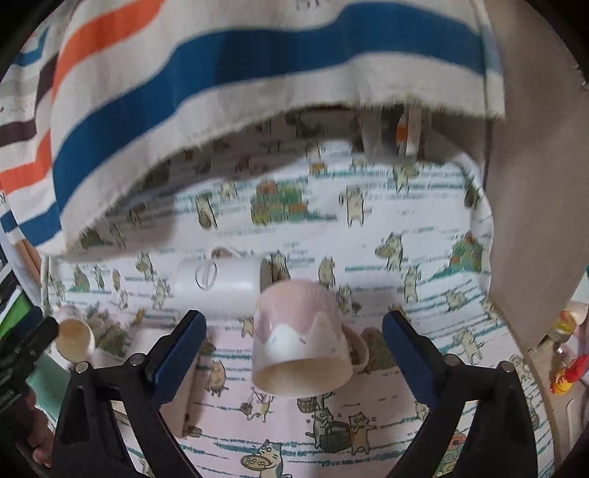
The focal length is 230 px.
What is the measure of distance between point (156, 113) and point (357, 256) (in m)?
0.31

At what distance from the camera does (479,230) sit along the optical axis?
25.4 centimetres

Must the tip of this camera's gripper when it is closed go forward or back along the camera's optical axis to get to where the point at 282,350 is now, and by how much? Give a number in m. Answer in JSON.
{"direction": "forward", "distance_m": 0.019}

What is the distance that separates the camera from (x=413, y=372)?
0.230 ft

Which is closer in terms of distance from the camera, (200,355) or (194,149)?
(200,355)

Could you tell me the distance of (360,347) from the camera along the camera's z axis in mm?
213

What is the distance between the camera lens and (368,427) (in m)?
0.15

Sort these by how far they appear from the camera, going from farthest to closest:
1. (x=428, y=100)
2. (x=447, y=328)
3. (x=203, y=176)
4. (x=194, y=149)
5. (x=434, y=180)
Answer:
(x=194, y=149)
(x=203, y=176)
(x=434, y=180)
(x=447, y=328)
(x=428, y=100)

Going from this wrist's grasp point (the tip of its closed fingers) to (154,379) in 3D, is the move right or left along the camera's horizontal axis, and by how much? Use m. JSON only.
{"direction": "left", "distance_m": 0.049}

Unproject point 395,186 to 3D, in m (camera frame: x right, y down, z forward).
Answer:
(0.127, -0.078, 0.258)

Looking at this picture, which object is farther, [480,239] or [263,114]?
[480,239]

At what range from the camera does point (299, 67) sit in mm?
207

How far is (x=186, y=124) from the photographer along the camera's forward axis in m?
0.18

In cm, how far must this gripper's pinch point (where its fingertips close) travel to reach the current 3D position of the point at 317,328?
4.3

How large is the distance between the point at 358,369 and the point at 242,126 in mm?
266

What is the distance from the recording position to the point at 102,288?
1.130ft

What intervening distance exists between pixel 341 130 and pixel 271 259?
25.7cm

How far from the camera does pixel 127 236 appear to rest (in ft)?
1.02

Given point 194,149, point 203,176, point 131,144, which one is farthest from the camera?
point 194,149

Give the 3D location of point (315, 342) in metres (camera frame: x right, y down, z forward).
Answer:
(0.014, 0.067, 0.150)

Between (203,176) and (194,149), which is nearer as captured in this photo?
(203,176)

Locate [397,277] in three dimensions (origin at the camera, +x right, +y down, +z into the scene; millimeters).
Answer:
(142, 40, 289)

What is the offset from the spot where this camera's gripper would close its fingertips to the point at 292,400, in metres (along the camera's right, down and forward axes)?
(-0.003, 0.110, 0.052)

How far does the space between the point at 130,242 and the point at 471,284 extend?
0.56m

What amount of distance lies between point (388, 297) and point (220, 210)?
10.17 inches

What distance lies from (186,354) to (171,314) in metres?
0.26

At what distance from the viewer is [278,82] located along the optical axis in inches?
7.90
